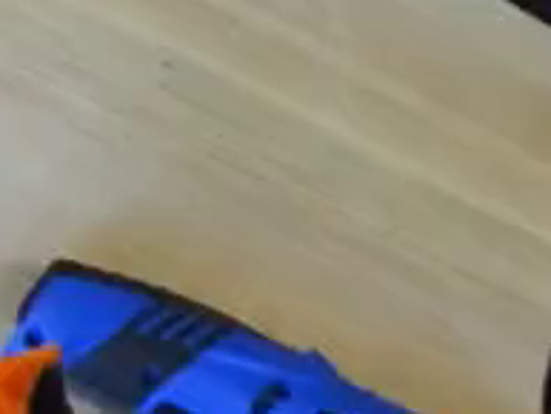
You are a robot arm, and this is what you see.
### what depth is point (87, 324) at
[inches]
13.6in from the camera.

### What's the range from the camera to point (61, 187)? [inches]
It's 15.8in away.

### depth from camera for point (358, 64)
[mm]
Close to 501mm.

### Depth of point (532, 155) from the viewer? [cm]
Somewhere near 53.2cm.

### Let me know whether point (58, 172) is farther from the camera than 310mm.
Yes.

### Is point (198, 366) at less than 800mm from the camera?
Yes.

